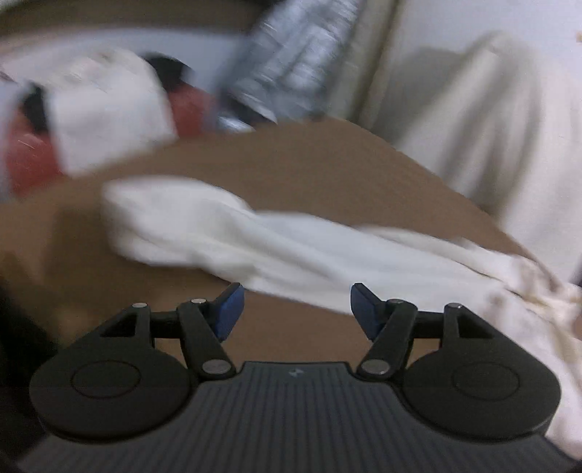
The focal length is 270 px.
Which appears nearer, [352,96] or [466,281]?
[466,281]

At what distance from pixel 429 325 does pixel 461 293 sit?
0.945 ft

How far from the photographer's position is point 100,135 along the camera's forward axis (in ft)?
0.99

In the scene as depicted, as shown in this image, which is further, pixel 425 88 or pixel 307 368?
pixel 425 88

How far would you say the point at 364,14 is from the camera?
2.277ft

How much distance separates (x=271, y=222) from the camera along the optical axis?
30.9cm

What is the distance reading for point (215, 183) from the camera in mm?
341

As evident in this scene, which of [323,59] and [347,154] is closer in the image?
[347,154]

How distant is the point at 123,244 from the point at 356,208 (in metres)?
0.31

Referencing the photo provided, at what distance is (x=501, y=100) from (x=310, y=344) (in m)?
0.81

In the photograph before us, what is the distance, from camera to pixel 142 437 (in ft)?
0.12

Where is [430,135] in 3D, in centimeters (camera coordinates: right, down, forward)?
(42.3, -31.1, 73.5)

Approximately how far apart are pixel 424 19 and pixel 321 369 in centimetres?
125.5

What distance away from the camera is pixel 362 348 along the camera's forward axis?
0.24 meters

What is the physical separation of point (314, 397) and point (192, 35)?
0.82 meters

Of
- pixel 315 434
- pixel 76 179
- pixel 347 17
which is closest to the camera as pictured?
pixel 315 434

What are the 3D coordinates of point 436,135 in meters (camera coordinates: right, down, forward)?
(0.440, -0.311, 0.724)

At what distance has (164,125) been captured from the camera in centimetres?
36.6

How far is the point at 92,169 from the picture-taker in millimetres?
292

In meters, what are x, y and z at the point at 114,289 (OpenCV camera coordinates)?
(-0.162, 0.048, 0.203)

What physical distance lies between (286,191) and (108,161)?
270 millimetres

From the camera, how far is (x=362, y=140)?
1.962 ft

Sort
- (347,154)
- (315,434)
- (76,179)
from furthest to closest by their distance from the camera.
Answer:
(347,154)
(76,179)
(315,434)
